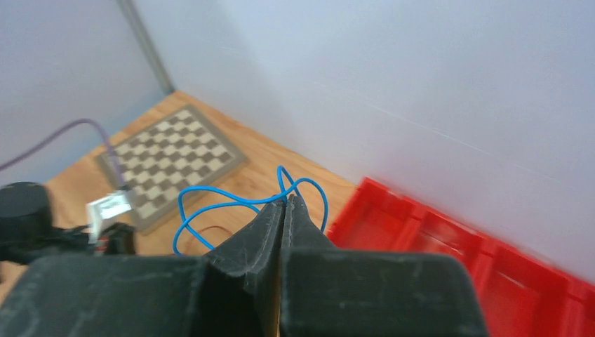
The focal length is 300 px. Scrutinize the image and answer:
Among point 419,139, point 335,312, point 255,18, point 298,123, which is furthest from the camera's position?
point 298,123

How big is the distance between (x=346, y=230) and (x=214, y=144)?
0.394 meters

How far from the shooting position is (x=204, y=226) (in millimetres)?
653

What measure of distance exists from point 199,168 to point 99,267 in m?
0.718

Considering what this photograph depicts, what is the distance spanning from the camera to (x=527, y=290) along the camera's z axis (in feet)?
1.705

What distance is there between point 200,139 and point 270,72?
28.7cm

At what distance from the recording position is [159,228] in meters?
0.658

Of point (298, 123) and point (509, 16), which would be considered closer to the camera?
point (509, 16)

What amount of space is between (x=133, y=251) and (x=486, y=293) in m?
0.586

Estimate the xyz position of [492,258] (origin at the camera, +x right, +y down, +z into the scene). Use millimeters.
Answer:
(324, 150, 486)

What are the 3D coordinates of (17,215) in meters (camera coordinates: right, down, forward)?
(-0.319, 0.056, 0.343)

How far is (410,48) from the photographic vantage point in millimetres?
389

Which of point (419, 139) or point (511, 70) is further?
point (419, 139)

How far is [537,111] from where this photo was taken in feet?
1.129

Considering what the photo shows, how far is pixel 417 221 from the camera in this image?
536 millimetres

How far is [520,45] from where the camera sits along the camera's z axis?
312 millimetres

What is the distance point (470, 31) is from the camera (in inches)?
13.09
